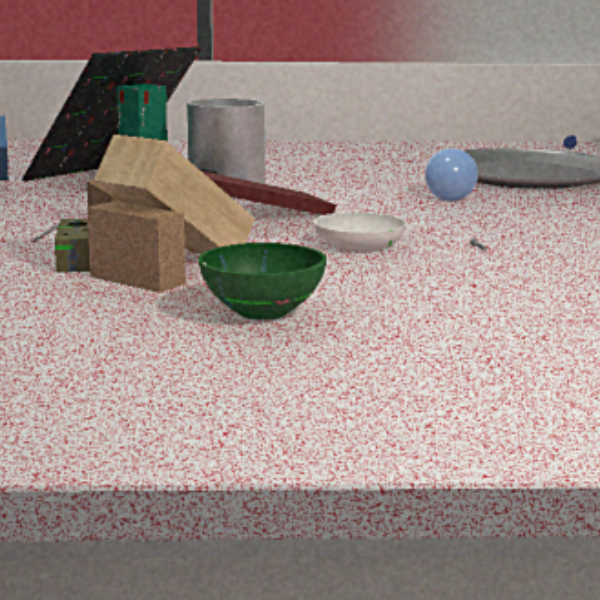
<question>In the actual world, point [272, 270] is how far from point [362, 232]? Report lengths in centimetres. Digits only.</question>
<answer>14.7</answer>
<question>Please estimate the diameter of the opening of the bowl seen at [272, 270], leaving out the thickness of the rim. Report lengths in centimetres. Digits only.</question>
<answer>8.7</answer>
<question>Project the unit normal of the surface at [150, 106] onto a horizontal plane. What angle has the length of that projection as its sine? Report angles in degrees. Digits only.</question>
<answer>90</answer>
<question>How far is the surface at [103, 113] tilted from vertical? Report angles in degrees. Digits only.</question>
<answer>42</answer>
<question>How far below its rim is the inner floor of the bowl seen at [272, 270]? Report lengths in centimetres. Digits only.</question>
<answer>3.7</answer>
